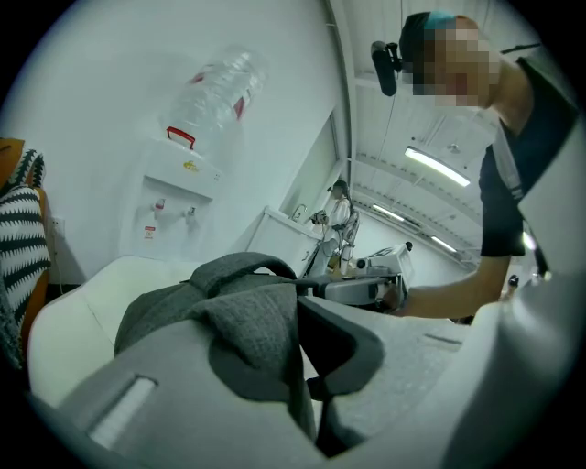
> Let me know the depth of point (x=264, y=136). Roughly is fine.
87 cm
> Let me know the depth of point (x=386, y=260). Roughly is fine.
20 cm
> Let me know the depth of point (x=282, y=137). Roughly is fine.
102 cm
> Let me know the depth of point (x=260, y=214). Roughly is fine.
127 cm
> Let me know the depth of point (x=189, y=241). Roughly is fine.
47 cm
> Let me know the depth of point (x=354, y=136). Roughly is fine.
213 cm
